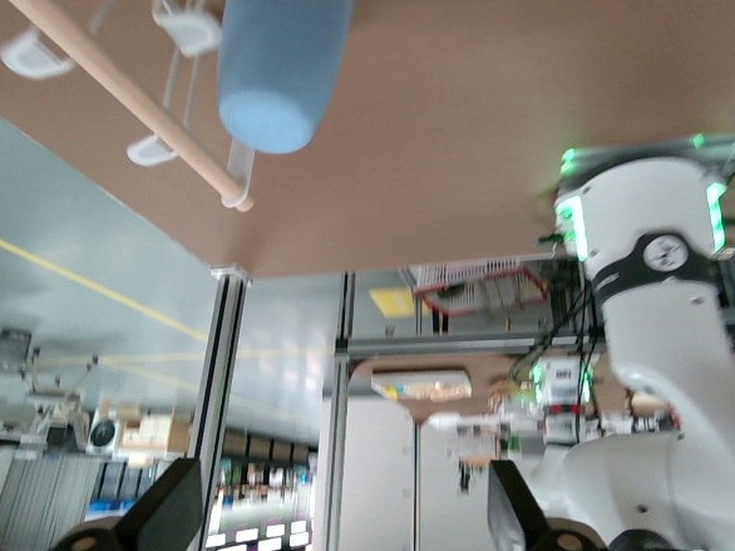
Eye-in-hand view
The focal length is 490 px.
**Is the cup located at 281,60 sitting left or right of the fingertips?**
Left.

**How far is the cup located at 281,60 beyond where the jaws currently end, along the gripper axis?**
110 mm.

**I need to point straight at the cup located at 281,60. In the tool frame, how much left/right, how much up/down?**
Left: 42 mm, up: 173 mm.

